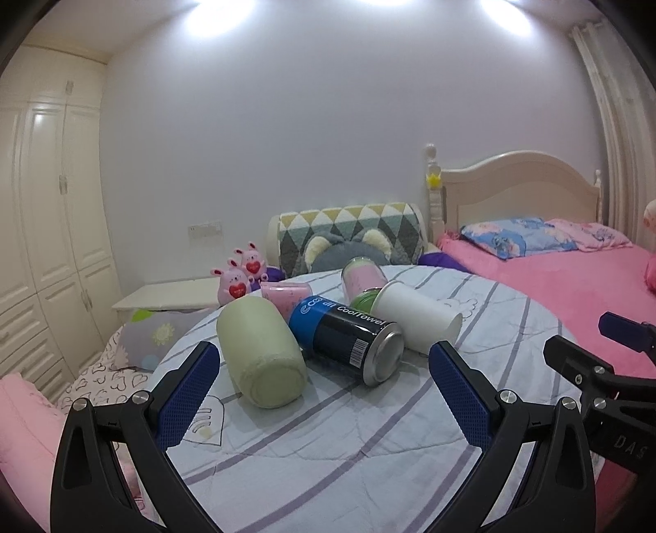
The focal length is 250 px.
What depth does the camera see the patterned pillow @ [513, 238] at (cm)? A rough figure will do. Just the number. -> 92
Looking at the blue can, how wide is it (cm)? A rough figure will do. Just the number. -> 5
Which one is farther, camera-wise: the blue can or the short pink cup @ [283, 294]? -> short pink cup
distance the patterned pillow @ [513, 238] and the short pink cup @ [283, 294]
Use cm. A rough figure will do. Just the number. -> 112
